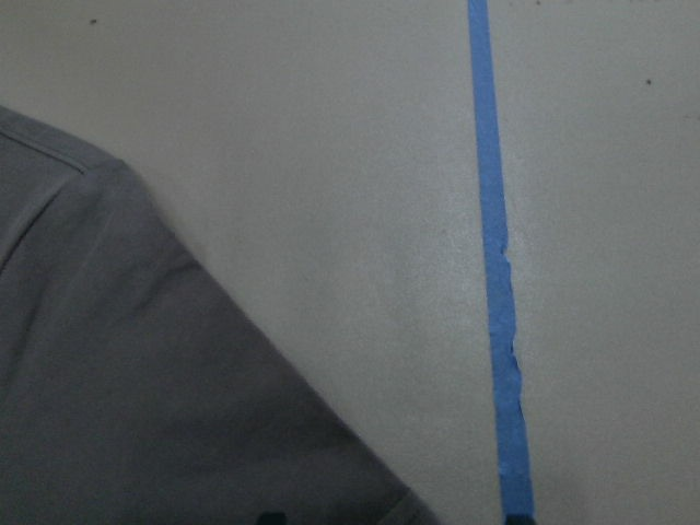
1. Looking at this photo, what's the depth of pixel (156, 154) in centimeters?
24.1 cm from the camera.
2. Looking at this photo, what's the depth of pixel (303, 253) in centimeters?
21.0 cm from the camera.
3. Looking at this photo, what's the depth of pixel (230, 473) in centimeters?
17.2 cm from the camera.
4. Looking at this photo, what's the depth of pixel (451, 492) in centimeters?
16.5 cm from the camera.
5. Looking at this photo, what's the depth of pixel (439, 438) in centimeters?
17.3 cm from the camera.
